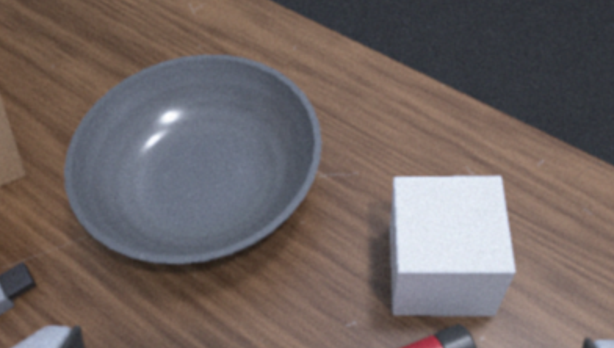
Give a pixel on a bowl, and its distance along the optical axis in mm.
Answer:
[193,159], 305 mm

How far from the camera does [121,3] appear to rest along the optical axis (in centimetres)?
38.0

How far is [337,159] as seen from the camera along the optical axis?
30.4cm

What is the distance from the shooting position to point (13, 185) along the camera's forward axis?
1.014ft

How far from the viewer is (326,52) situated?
345 millimetres

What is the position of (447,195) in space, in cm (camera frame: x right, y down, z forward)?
(5.4, 0.8, 23.9)

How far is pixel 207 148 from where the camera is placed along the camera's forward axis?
308mm

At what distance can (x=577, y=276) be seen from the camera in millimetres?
260

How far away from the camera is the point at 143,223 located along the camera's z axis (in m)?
0.283

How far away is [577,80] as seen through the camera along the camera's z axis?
120.0 centimetres

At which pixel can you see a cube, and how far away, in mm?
[450, 246], 227 mm
